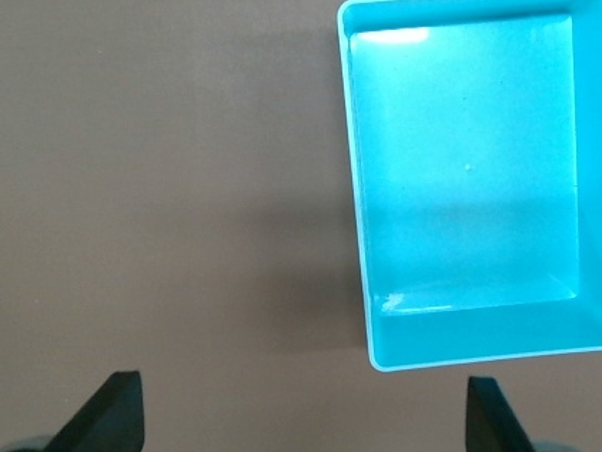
Distance of the box seen at (x=492, y=170) from the lens? (Unit: cm)

56 cm

To have my jaws aim straight at the box seen at (x=492, y=170), which way in my camera view: up or down?

up

